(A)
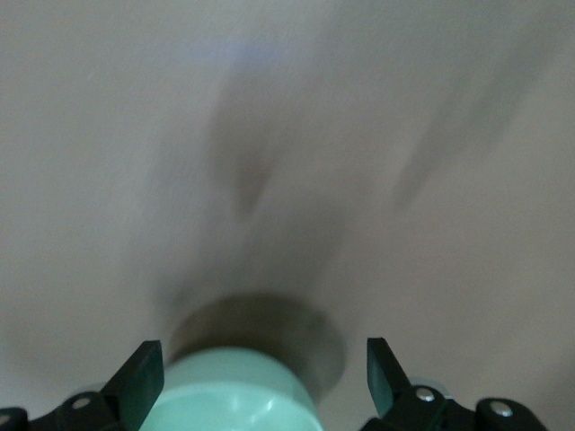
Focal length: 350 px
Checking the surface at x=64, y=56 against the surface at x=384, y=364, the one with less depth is the surface at x=384, y=364.
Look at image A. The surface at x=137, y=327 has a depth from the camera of 24.4 centimeters.
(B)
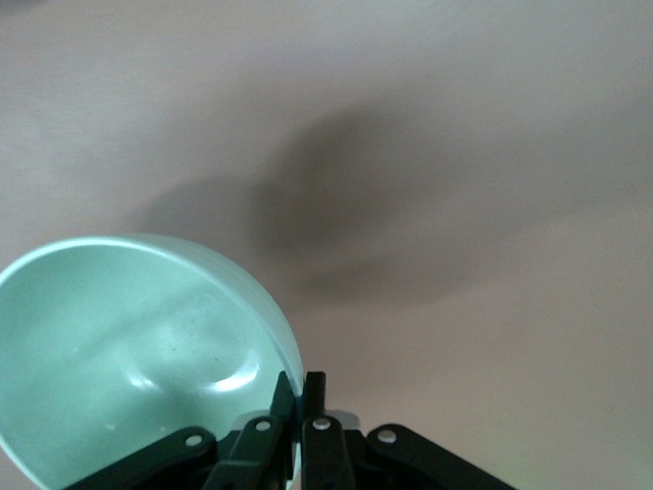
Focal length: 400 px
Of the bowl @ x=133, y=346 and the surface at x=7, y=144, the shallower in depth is the bowl @ x=133, y=346.
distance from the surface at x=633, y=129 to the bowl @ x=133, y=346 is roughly 27.5 centimeters
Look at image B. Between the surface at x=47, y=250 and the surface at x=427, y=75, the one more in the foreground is the surface at x=47, y=250.
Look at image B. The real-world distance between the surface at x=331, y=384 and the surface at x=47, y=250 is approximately 23.5 centimeters.
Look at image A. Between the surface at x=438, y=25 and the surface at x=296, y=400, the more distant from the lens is the surface at x=296, y=400.
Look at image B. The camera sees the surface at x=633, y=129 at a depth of 20.2 centimeters.
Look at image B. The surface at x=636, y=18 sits 18.0 centimeters from the camera.
